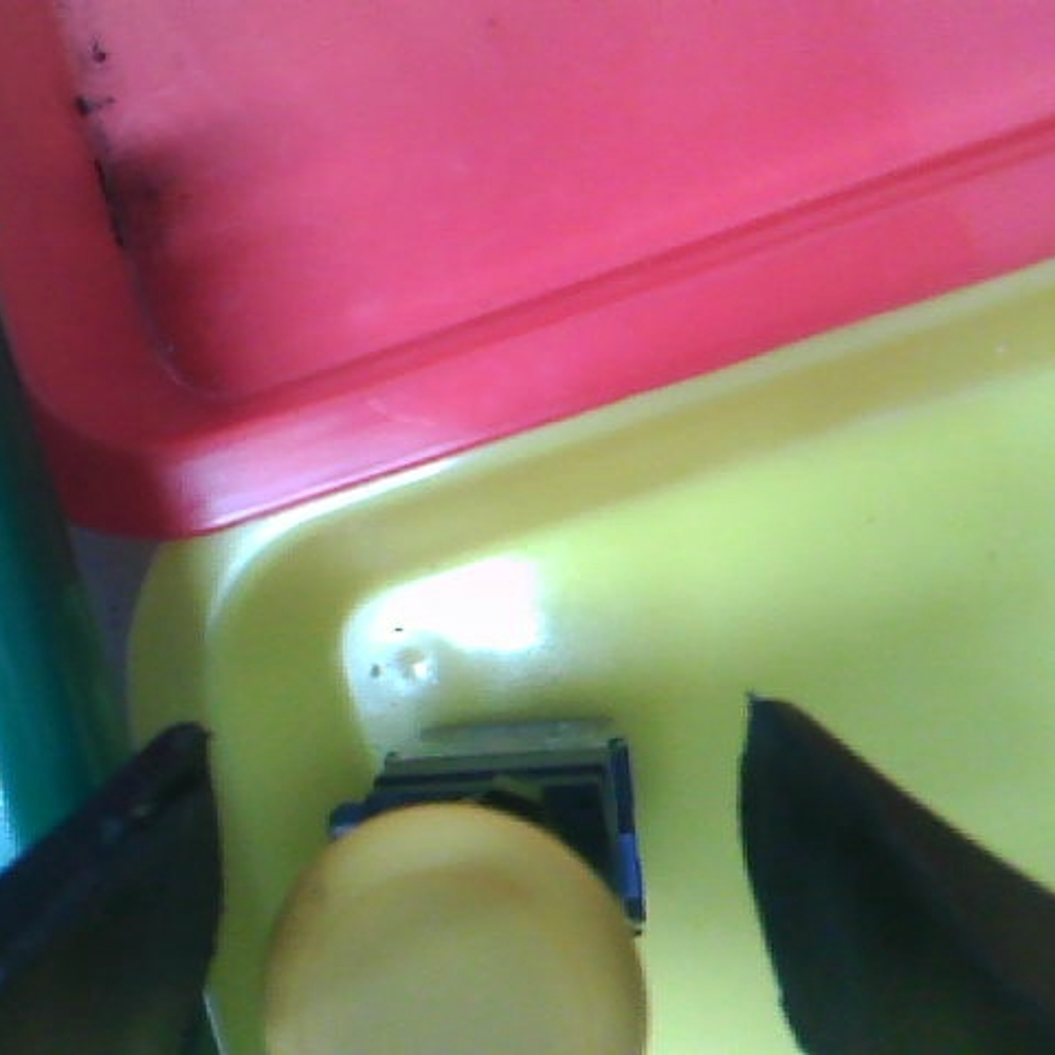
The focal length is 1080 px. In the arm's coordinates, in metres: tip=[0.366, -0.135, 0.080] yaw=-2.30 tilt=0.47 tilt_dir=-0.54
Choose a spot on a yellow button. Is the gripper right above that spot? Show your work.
Yellow button: at (447, 933)
Going straight down, the gripper lands at: (496, 798)
Error right in the image ≈ -0.003 m
Error up in the image ≈ -0.010 m
Image right, in the arm's axes = (cos(yaw), sin(yaw)) = (cos(-2.30), sin(-2.30)) = (-0.666, -0.746)
Image up, in the arm's axes = (-sin(yaw), cos(yaw)) = (0.746, -0.666)
Move = error right × image right + error up × image up = -0.003 × (-0.666, -0.746) + (-0.010) × (0.746, -0.666) = (-0.005, 0.009) m
Target = tip + move = (0.366, -0.135) + (-0.005, 0.009) = (0.361, -0.126) m
Distance to move = √((-0.005)² + 0.009²) = 0.010 m
Lined up (within 0.02 m)? 0.010 < 0.02, so yes
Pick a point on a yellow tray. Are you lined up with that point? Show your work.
Yellow tray: at (902, 526)
Going straight down, the gripper lands at: (496, 798)
Error right in the image ≈ 0.061 m
Error up in the image ≈ 0.032 m
Image right, in the arm's axes = (cos(yaw), sin(yaw)) = (cos(-2.30), sin(-2.30)) = (-0.666, -0.746)
Image up, in the arm's axes = (-sin(yaw), cos(yaw)) = (0.746, -0.666)
Move = error right × image right + error up × image up = 0.061 × (-0.666, -0.746) + 0.032 × (0.746, -0.666) = (-0.017, -0.067) m
Target = tip + move = (0.366, -0.135) + (-0.017, -0.067) = (0.349, -0.202) m
Distance to move = √((-0.017)² + (-0.067)²) = 0.069 m
Lined up (within 0.02 m)? 0.069 ≥ 0.02, so no
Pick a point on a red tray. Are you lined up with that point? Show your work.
Red tray: at (418, 229)
Going straight down, the gripper lands at: (496, 798)
Error right in the image ≈ -0.016 m
Error up in the image ≈ 0.085 m
Image right, in the arm's axes = (cos(yaw), sin(yaw)) = (cos(-2.30), sin(-2.30)) = (-0.666, -0.746)
Image up, in the arm's axes = (-sin(yaw), cos(yaw)) = (0.746, -0.666)
Move = error right × image right + error up × image up = -0.016 × (-0.666, -0.746) + 0.085 × (0.746, -0.666) = (0.074, -0.045) m
Target = tip + move = (0.366, -0.135) + (0.074, -0.045) = (0.440, -0.180) m
Distance to move = √(0.074² + (-0.045)²) = 0.087 m
Lined up (within 0.02 m)? 0.087 ≥ 0.02, so no
